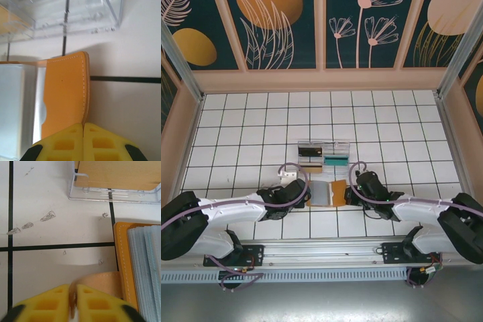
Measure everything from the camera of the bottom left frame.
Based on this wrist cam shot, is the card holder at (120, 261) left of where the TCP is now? no
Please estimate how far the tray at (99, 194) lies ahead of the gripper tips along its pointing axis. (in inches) Measured along the approach axis, the fingertips are short of the tray at (99, 194) by 3.0 in.
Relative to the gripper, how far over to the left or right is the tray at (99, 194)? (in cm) In the left-right direction, the tray at (99, 194) is displaced from the claw by 2.7 cm right.
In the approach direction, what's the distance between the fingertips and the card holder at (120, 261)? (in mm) The axial distance from the jaws to the card holder at (120, 261) is 26 mm.
